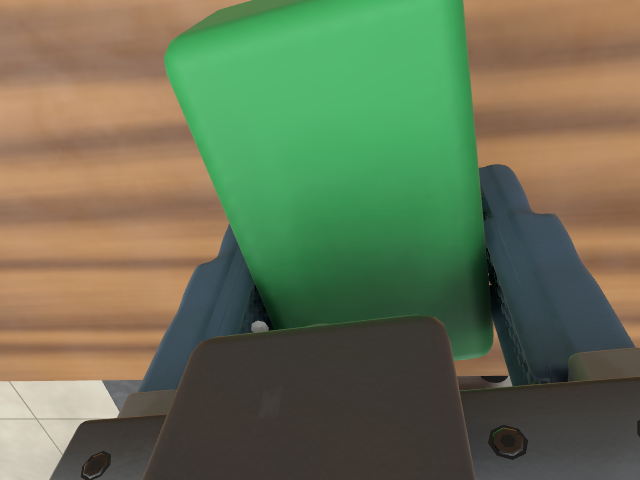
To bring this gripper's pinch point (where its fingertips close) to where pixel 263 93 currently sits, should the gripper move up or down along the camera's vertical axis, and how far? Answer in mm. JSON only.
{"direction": "up", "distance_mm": 24}

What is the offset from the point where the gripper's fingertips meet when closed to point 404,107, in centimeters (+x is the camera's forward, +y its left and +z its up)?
(-6.2, 0.0, 2.1)

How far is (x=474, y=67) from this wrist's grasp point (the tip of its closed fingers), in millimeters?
139

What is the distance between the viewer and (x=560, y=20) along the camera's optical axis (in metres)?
0.234

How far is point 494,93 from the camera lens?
0.256m

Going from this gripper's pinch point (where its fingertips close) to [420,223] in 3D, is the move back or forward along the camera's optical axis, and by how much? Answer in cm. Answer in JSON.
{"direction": "back", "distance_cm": 4.8}

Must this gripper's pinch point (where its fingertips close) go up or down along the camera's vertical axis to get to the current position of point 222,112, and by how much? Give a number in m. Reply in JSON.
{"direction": "up", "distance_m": 0.021}

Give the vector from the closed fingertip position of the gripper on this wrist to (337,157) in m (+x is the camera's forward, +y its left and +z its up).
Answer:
(-0.055, 0.013, 0.012)

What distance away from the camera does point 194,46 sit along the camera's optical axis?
0.093 metres

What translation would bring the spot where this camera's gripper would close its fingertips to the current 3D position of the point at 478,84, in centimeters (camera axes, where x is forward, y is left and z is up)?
(9.7, -6.6, 7.6)

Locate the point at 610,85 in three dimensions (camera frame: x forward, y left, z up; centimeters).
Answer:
(24.9, -15.0, 8.0)

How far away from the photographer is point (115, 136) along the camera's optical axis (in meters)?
0.289

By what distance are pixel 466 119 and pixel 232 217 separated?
5.6 centimetres

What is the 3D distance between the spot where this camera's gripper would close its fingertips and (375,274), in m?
0.041

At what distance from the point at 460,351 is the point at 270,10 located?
0.096 m

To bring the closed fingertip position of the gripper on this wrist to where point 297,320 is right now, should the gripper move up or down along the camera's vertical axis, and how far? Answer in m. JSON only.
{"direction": "down", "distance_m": 0.027}

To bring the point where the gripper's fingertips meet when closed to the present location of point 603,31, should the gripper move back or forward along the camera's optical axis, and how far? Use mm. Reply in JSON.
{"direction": "forward", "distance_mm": 78}

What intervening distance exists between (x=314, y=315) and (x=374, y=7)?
0.075m

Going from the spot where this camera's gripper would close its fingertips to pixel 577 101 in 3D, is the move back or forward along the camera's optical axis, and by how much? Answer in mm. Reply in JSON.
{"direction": "forward", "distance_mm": 98}

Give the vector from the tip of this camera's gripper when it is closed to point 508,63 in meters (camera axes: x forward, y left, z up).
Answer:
(0.090, -0.079, 0.085)
